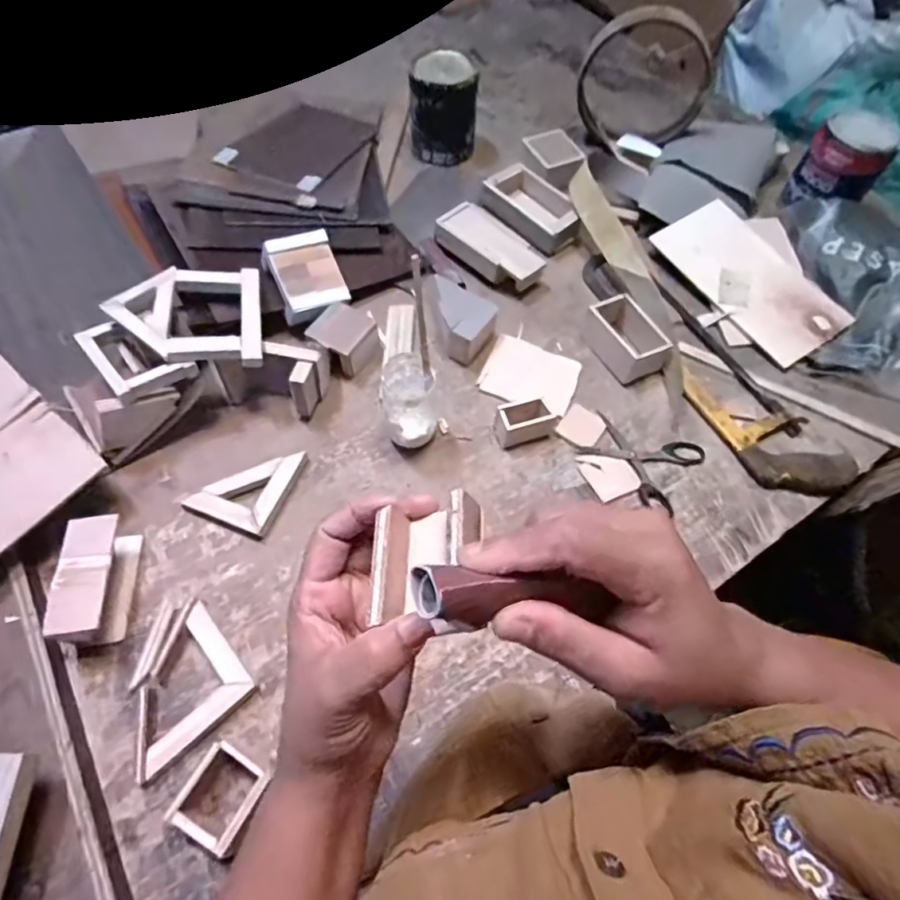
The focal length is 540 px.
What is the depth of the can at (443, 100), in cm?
86.1
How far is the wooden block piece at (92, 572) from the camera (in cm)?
51.9
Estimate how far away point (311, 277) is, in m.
0.669
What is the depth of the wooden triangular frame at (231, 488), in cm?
59.7
